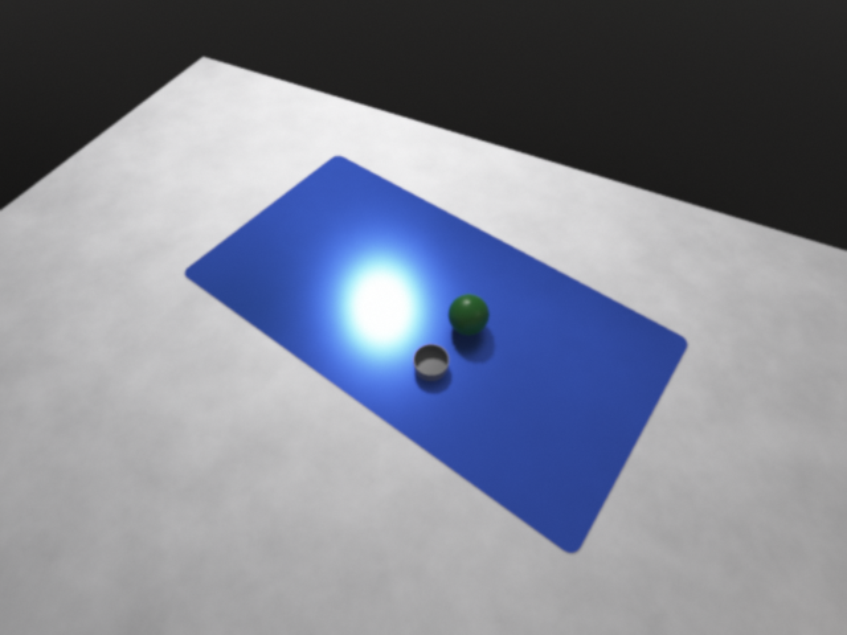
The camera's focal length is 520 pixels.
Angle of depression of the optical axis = 56°
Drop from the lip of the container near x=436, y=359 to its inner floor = 1 cm
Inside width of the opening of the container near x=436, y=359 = 3 cm
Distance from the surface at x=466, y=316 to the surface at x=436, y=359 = 5 cm
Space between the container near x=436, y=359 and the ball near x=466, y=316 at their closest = 2 cm
